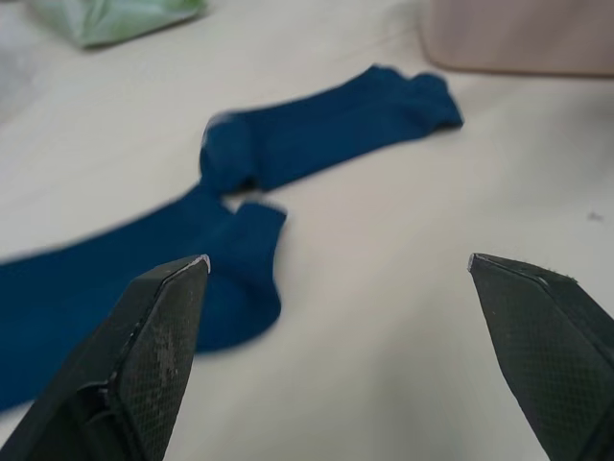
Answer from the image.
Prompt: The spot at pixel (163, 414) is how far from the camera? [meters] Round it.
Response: 0.07 m

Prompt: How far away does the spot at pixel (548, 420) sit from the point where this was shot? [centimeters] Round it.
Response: 7 cm

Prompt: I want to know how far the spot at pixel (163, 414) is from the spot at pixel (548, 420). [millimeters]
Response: 72 mm

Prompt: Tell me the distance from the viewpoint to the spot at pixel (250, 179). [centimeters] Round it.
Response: 23 cm

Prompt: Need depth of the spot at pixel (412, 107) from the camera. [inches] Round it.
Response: 11 in

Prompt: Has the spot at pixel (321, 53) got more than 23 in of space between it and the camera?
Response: no

